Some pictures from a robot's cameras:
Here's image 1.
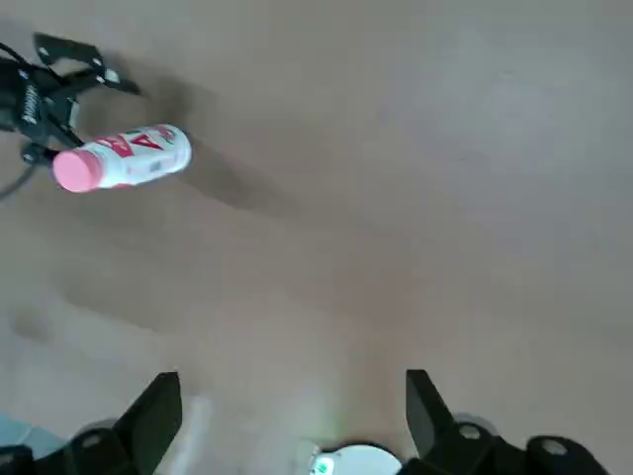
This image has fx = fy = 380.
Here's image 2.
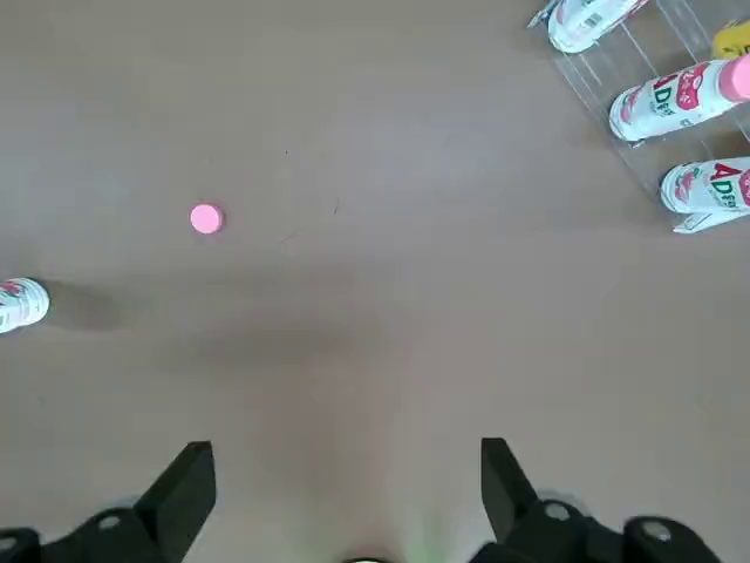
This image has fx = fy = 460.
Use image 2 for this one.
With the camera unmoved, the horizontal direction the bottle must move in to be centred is right.
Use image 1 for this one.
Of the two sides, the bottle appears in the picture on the left.
